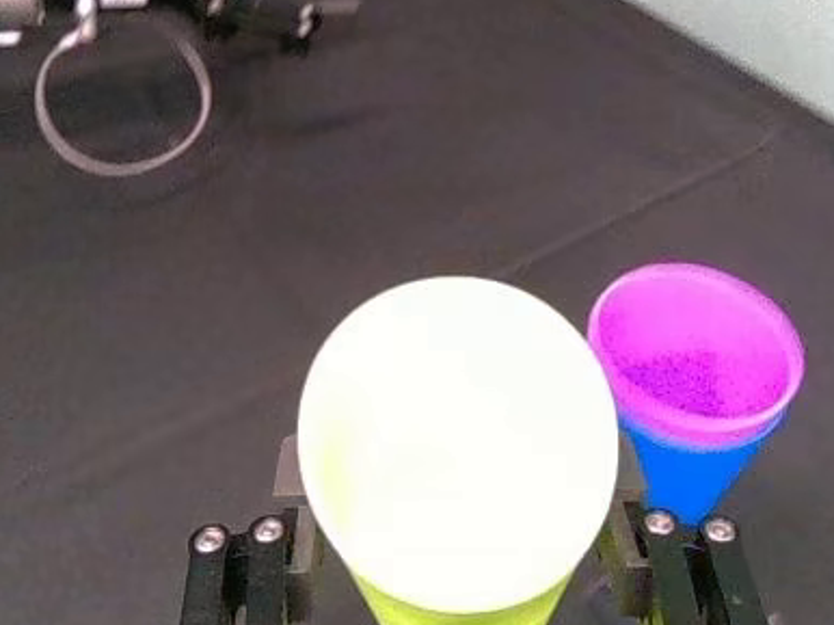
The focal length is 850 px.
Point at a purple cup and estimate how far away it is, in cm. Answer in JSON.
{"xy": [696, 347], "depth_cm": 30.3}
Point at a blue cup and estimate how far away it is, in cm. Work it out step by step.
Pixel: (694, 470)
Edge pixels: (667, 265), (741, 472)
Size in the image = √((741 − 667)² + (472 − 265)²) = 220 px
Actual size ≈ 6.9 cm
Distance = focal length × actual size ÷ size in the image = 850 × 6.9 ÷ 220 = 26.7 cm
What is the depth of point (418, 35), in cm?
59.3
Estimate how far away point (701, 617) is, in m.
0.142
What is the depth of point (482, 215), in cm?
45.0
